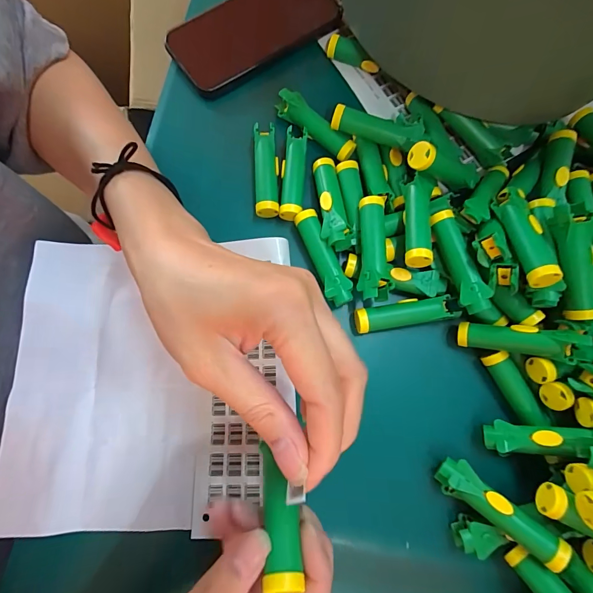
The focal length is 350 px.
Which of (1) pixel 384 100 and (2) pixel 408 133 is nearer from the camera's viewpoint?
(2) pixel 408 133

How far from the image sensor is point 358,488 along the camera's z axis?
0.939 ft

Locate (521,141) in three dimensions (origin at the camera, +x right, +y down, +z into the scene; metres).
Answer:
(0.203, -0.140, 0.317)

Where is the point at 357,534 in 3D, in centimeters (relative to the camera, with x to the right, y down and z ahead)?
(4.8, 18.6, 27.4)

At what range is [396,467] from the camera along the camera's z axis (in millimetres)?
285

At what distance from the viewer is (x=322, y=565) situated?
167 mm

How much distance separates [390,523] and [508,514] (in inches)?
3.33

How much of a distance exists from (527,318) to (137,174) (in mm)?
280

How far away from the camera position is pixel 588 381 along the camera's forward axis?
0.236m

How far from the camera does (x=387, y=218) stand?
289 millimetres

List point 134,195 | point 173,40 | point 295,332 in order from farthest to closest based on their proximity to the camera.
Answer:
point 173,40 > point 134,195 > point 295,332

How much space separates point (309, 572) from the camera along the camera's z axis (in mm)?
165

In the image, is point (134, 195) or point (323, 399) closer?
point (323, 399)

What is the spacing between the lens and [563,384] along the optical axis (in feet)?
0.797

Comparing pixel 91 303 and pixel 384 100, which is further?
pixel 384 100

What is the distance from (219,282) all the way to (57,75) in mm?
208

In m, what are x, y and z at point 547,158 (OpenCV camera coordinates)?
(0.211, -0.115, 0.294)

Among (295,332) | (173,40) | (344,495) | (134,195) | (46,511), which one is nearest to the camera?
(295,332)

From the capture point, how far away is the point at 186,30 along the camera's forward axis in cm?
33.3

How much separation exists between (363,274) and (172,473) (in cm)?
20.1

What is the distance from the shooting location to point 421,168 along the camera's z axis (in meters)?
0.260

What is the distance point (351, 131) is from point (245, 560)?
0.305 metres

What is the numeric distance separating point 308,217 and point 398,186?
80 millimetres
